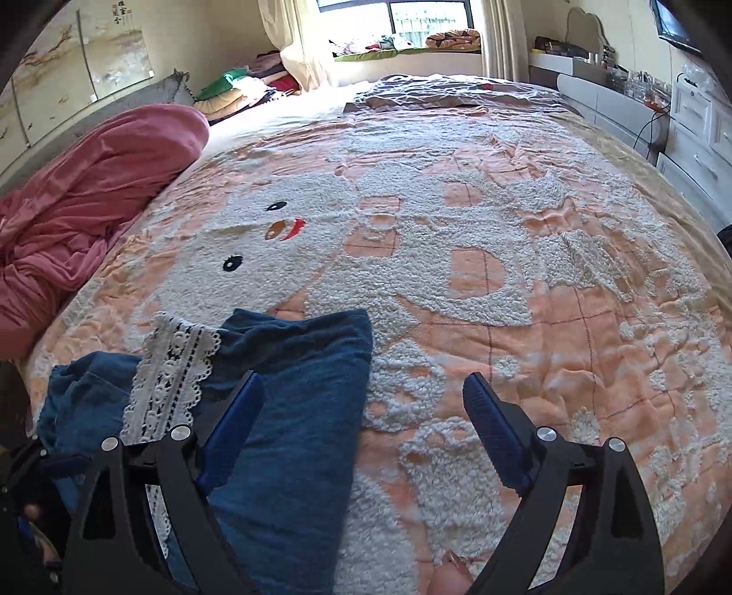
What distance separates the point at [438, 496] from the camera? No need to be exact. 11cm
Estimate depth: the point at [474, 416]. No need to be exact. 9cm
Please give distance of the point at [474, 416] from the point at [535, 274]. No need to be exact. 15cm
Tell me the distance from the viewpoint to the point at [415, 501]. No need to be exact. 11cm
